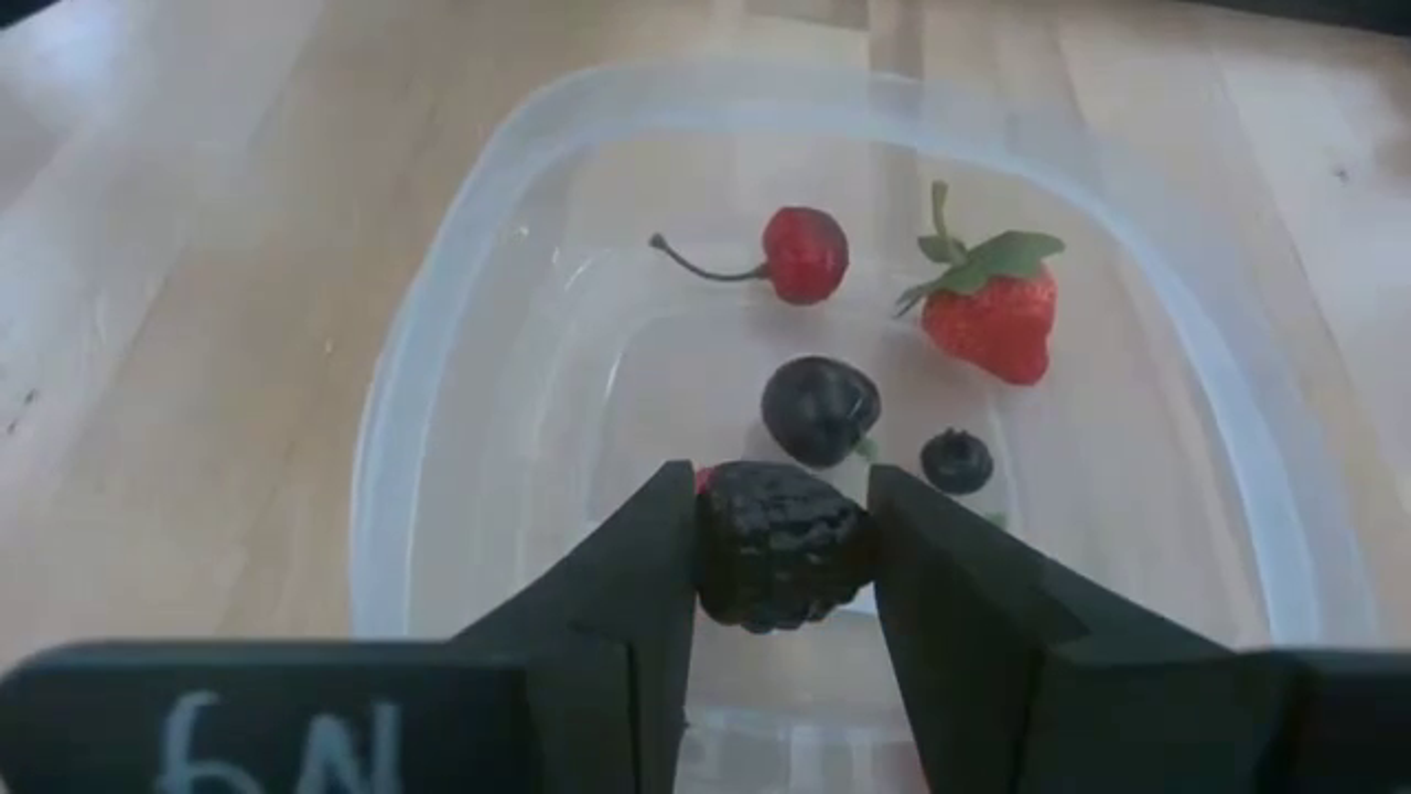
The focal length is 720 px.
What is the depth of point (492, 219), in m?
0.197
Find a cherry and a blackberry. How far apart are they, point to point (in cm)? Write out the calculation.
Cherry: at (803, 252), depth ~ 18.6 cm
Blackberry: at (777, 543), depth ~ 10.9 cm
Offset across the image ~ 6.1 cm
Depth offset = 18.6 - 10.9 = 7.7 cm
Total distance = sqrt(offset across the image**2 + depth offset**2) = sqrt(6.1**2 + 7.7**2) = 9.8 cm
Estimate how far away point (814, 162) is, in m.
0.220
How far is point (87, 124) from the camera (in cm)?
19.7
